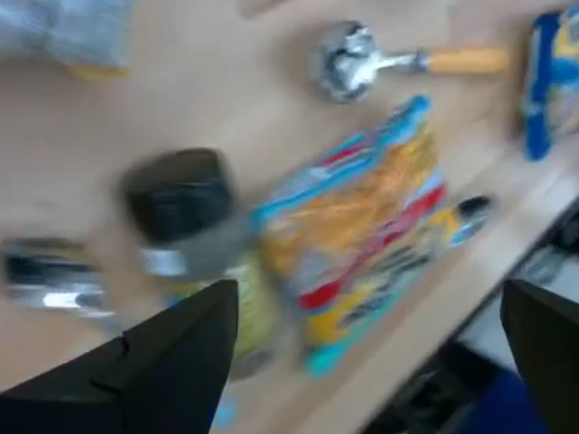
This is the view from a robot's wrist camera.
1. For my depth test, please say which of the spot at (108, 11) and the spot at (437, 350) is the farther object.
The spot at (437, 350) is the more distant one.
2. For my depth test, please say which of the spot at (441, 12) and the spot at (538, 107) is the farther object.
The spot at (538, 107) is the more distant one.
3. For my depth test, please say which of the spot at (43, 183) and the spot at (264, 270) is the farther object.
The spot at (264, 270) is the more distant one.
4. Distance of the spot at (339, 33) from the lens?
Somewhere near 0.217 m.
5. Estimate how far the spot at (437, 350) lies from the spot at (264, 270) in the physical scene.
Straight line: 0.248 m.
6. Distance between the spot at (441, 12) and the spot at (108, 11) please
They're about 0.204 m apart.
